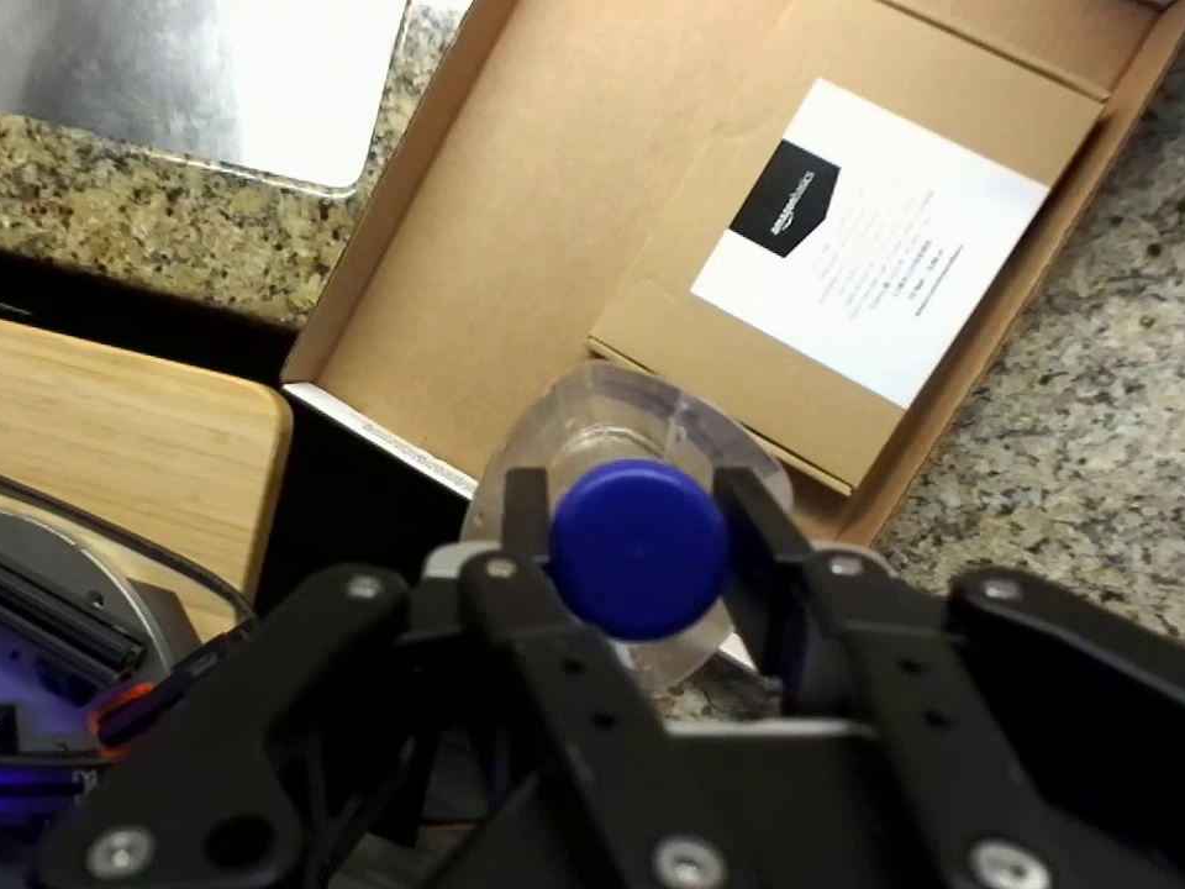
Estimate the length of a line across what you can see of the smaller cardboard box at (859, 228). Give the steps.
Physical size ≈ 16.2 cm
Edges: (707, 139), (981, 300)
Size in pixels = sqrt((981 - 707)^2 + (300 - 139)^2) = 318 px
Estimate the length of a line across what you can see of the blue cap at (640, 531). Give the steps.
Physical size ≈ 2.9 cm
Edges: (640, 459), (640, 640)
Size in pixels = 640 - 459 = 181 px
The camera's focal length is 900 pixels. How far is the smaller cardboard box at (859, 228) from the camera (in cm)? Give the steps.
Depth = focal length * physical size / size in pixels = 900 * 16.2 / 318 = 45.8 cm
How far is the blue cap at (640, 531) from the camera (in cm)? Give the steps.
Depth = focal length * physical size / size in pixels = 900 * 2.9 / 181 = 14.4 cm
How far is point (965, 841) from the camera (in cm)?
7.1
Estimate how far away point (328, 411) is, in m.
0.534
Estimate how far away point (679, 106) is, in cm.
51.5
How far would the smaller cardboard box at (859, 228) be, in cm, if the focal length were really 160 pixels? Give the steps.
Depth = focal length * physical size / size in pixels = 160 * 16.2 / 318 = 8.2 cm
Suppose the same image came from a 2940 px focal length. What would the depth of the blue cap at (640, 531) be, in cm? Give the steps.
Depth = focal length * physical size / size in pixels = 2940 * 2.9 / 181 = 47.1 cm
